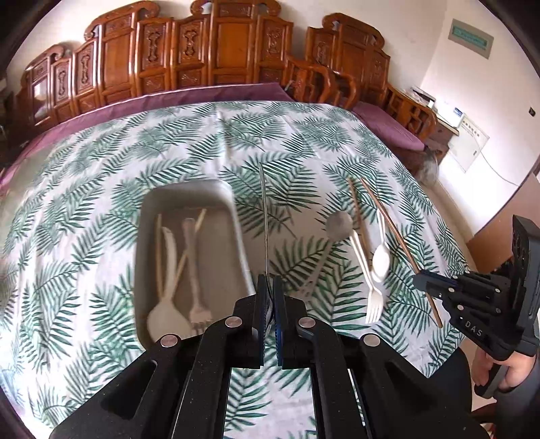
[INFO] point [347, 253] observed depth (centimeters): 30
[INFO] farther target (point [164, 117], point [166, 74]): point [166, 74]
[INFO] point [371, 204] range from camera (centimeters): 37
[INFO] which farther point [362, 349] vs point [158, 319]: point [158, 319]
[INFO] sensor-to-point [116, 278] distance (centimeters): 22
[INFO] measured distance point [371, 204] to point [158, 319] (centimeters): 40
